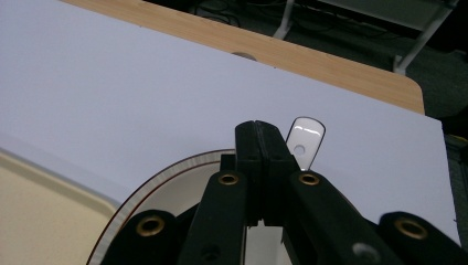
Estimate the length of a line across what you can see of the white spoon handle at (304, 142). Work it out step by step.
Actual size: about 1.8 cm
Endpoints: (287, 136), (318, 148)
Size in pixels = sqrt((318 - 287)^2 + (148 - 136)^2) = 33 px
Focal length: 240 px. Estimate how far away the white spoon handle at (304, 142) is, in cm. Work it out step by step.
Depth = focal length * actual size / size in pixels = 240 * 1.8 / 33 = 13.1 cm
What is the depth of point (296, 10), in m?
1.727
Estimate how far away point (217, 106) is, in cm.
26.0
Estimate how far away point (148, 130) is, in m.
0.234
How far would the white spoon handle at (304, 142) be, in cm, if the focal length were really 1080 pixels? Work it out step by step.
Depth = focal length * actual size / size in pixels = 1080 * 1.8 / 33 = 58.9 cm
